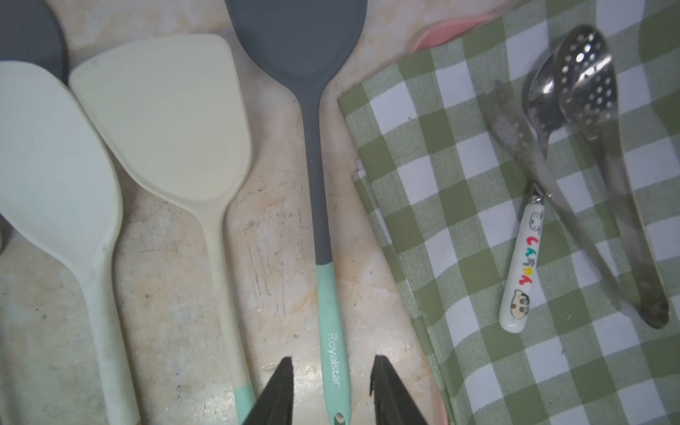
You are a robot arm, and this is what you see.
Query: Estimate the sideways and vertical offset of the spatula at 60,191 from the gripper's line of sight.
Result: The gripper is lined up with the spatula at 60,191 once it moves 6.9 in left and 1.6 in up.
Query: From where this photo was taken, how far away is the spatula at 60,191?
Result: Seen from the camera, the spatula at 60,191 lies at a depth of 5.9 in.
